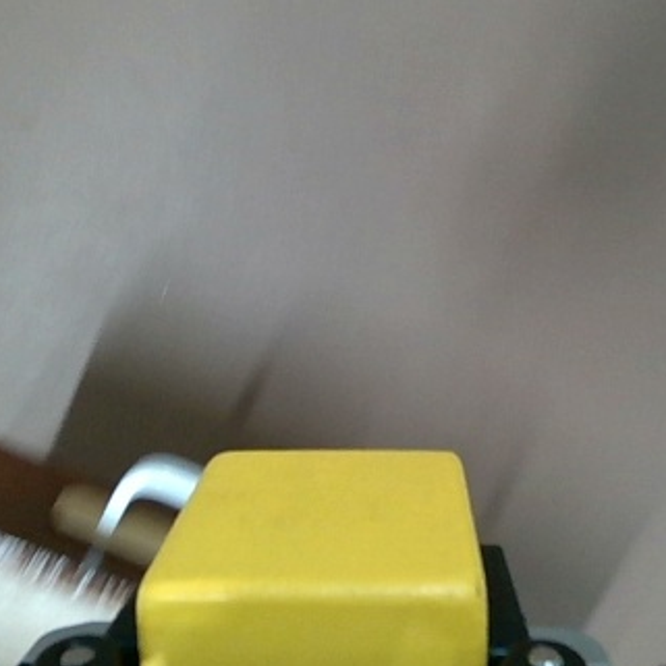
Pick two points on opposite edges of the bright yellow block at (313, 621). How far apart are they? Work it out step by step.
Actual size: about 4.9 cm
Edge pixels: (140, 621), (484, 621)
Apparent size = 484 - 140 = 344 px
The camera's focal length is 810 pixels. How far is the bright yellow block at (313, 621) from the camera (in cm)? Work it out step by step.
Depth = focal length * actual size / apparent size = 810 * 4.9 / 344 = 11.5 cm
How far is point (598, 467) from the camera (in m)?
0.51
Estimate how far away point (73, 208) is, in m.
0.46
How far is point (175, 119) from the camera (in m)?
0.45
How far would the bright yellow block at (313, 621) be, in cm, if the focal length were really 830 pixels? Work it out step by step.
Depth = focal length * actual size / apparent size = 830 * 4.9 / 344 = 11.8 cm
